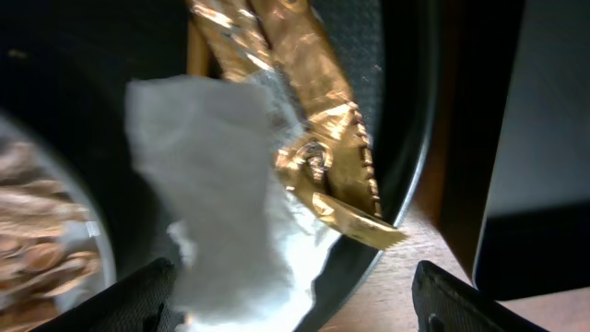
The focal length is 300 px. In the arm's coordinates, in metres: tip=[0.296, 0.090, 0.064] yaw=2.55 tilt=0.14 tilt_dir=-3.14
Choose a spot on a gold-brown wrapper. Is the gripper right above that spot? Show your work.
Gold-brown wrapper: at (324, 161)
Spot straight below the gripper: (277, 186)
Offset right in the image ≈ 0.017 m
Offset up in the image ≈ 0.026 m
Image right, in the arm's axes = (cos(yaw), sin(yaw)) = (cos(2.55), sin(2.55)) = (-0.830, 0.558)
Image up, in the arm's axes = (-sin(yaw), cos(yaw)) = (-0.558, -0.830)
Move = offset right × image right + offset up × image up = 0.017 × (-0.830, 0.558) + 0.026 × (-0.558, -0.830) = (-0.029, -0.012) m
New position = tip + move = (0.296, 0.090) + (-0.029, -0.012) = (0.267, 0.078) m
Distance to move = √((-0.029)² + (-0.012)²) = 0.031 m
Lined up (within 0.02 m)? 0.031 ≥ 0.02, so no
